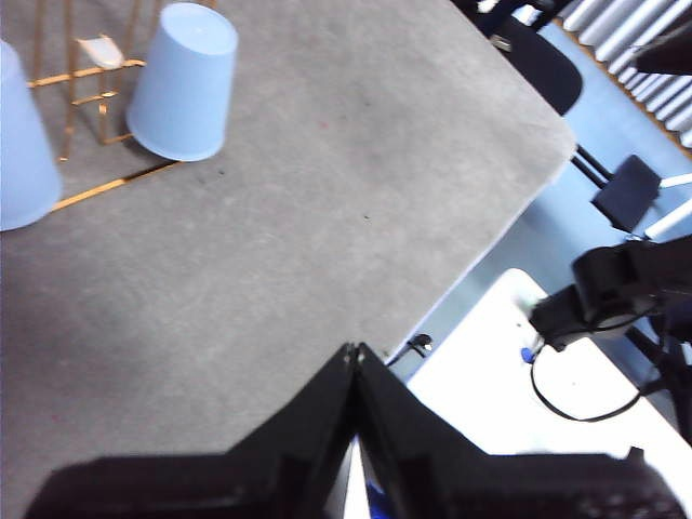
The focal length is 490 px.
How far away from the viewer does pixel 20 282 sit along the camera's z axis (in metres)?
0.375

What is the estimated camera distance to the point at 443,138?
69.5cm

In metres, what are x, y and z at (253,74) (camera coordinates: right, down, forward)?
(-0.120, -0.223, 0.589)

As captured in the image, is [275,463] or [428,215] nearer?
[275,463]

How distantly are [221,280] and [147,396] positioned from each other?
116 millimetres

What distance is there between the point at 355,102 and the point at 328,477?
2.001 feet

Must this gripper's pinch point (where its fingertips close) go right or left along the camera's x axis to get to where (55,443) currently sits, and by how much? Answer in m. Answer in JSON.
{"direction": "left", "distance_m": 0.204}

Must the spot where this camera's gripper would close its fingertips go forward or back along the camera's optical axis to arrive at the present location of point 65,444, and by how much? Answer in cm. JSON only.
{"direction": "forward", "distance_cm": 20.6}

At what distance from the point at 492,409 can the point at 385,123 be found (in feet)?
1.248

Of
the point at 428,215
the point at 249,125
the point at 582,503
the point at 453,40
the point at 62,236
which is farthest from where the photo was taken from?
the point at 453,40

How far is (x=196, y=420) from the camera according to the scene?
38.2 centimetres

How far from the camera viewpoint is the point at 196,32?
0.374 metres

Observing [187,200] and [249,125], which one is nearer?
[187,200]

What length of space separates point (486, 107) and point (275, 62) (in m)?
0.351

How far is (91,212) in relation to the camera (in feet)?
1.392

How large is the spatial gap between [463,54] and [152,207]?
23.83 inches

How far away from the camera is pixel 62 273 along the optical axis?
1.282ft

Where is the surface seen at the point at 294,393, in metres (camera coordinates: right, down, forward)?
(-0.051, 0.115, 0.425)

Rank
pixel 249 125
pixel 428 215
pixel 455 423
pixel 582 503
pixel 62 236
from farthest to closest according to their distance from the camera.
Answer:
pixel 428 215
pixel 249 125
pixel 455 423
pixel 62 236
pixel 582 503

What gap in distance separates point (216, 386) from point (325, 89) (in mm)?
406

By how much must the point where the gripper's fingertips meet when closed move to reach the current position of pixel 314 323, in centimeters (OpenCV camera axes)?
(-3.8, 3.4, 33.3)

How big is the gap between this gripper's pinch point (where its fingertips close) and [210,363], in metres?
0.304

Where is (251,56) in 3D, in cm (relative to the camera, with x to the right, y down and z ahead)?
(-12.5, -24.8, 60.1)

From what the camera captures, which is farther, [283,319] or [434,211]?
[434,211]

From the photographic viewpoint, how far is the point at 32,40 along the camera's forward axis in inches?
18.91

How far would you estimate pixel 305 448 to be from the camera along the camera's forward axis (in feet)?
0.262

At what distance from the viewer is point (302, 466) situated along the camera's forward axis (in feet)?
0.224
